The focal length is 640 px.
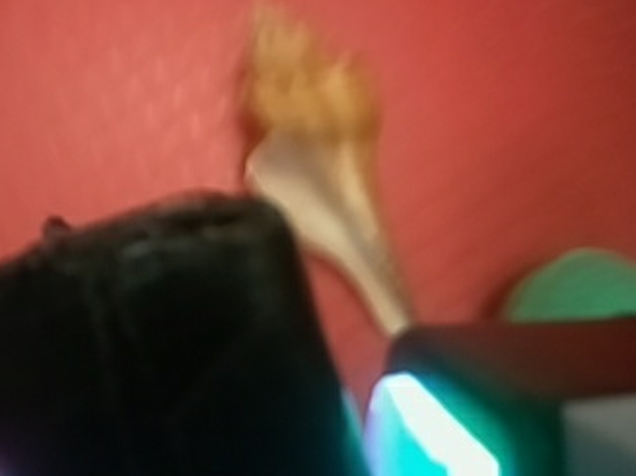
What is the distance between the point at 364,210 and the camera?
0.16 m

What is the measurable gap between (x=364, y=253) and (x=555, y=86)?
0.07 m

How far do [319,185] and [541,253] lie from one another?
0.06 metres

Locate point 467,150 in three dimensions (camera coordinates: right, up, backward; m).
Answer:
(0.038, 0.022, -0.169)

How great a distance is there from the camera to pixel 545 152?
172mm

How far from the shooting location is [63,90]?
5.94 inches

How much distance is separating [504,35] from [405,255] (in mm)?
63

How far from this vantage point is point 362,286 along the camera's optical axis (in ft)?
0.53

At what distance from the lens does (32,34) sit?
0.490ft

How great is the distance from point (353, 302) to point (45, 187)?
0.08 m

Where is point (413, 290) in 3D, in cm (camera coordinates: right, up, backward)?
(2.4, -1.3, -16.6)

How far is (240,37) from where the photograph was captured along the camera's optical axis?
0.520 ft

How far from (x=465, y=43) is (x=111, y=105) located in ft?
0.30

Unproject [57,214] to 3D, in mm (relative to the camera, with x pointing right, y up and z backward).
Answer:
(-63, 5, -150)

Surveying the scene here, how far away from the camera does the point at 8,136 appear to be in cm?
14.8

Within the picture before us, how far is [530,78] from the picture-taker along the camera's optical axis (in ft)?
0.56

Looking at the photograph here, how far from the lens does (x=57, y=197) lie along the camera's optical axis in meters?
0.15

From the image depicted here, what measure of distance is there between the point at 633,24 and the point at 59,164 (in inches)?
6.10
